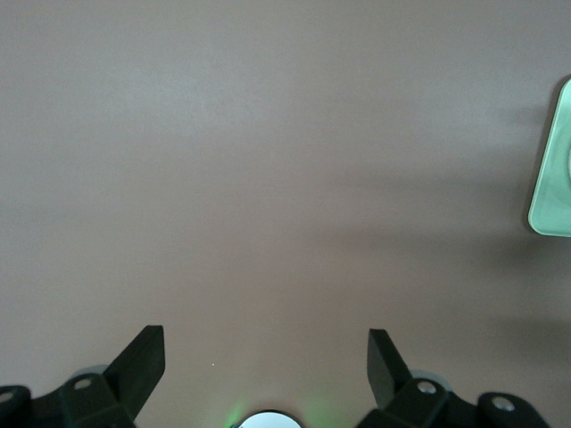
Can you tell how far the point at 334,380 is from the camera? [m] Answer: Roughly 0.685 m from the viewpoint.
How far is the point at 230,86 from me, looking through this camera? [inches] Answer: The camera is 22.4 in from the point at 230,86.
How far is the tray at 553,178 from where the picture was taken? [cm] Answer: About 57.7 cm from the camera.
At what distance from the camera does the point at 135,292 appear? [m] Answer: Around 0.658 m.
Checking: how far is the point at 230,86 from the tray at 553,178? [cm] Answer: 56.2 cm or so.
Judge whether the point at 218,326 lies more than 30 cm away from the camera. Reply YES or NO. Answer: YES
